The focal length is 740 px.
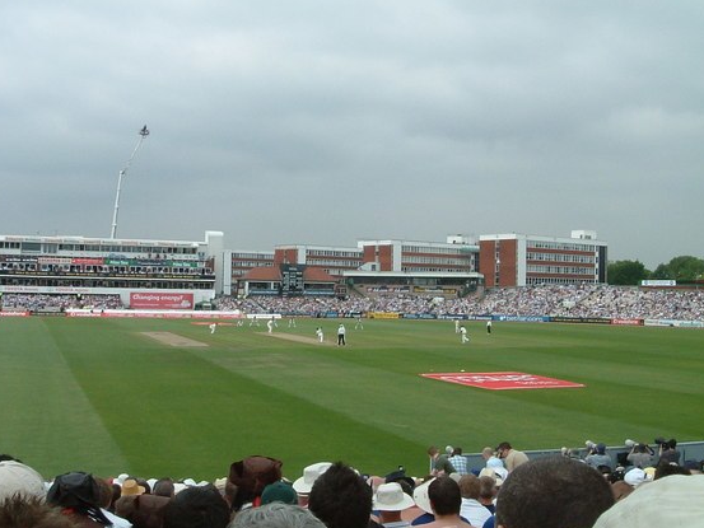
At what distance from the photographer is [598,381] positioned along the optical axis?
28.3 metres

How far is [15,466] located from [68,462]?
1097cm

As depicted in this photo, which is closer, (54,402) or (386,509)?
(386,509)

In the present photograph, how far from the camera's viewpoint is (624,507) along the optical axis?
1.53m

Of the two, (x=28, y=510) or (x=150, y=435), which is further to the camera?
(x=150, y=435)

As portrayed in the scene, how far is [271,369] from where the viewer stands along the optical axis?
30.0 m

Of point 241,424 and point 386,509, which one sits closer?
point 386,509

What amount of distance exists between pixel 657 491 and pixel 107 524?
4.16 metres

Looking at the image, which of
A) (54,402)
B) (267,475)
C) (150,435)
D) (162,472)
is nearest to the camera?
(267,475)

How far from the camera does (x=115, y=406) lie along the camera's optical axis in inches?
811

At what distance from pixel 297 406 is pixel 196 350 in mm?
17483

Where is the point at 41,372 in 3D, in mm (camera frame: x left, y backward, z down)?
(11646, -27366, 4061)

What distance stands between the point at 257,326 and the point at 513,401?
4133 centimetres

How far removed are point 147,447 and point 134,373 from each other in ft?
41.0

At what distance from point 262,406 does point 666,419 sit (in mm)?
11163

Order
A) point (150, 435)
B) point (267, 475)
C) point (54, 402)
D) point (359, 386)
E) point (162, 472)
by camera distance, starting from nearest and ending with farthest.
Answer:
point (267, 475)
point (162, 472)
point (150, 435)
point (54, 402)
point (359, 386)

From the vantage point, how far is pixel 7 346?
121 ft

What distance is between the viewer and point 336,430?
18.0m

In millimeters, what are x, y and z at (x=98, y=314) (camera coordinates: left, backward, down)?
(27254, -78728, 5491)

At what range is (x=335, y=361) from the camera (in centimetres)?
3329

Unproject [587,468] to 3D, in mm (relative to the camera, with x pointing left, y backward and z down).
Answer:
(-872, -2752, 760)

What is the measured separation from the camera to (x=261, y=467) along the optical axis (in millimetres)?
5855

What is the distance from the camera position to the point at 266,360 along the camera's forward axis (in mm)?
33341
